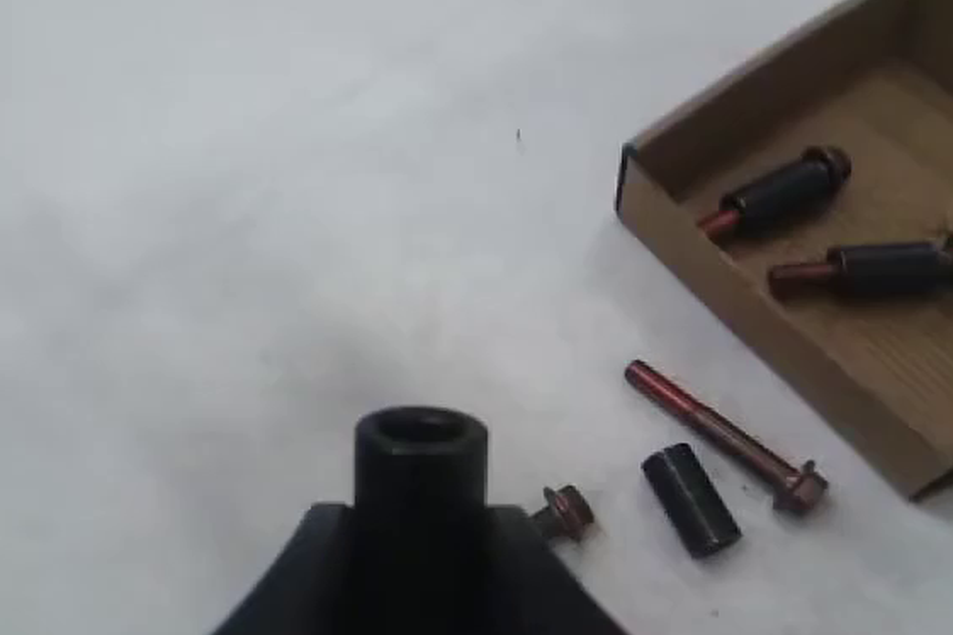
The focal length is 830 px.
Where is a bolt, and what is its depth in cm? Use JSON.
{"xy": [799, 488], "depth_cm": 26.5}
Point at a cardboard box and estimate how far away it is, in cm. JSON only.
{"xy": [867, 80], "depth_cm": 35.3}
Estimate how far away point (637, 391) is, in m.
0.301
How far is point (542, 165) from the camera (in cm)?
35.1
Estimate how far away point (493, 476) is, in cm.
29.0
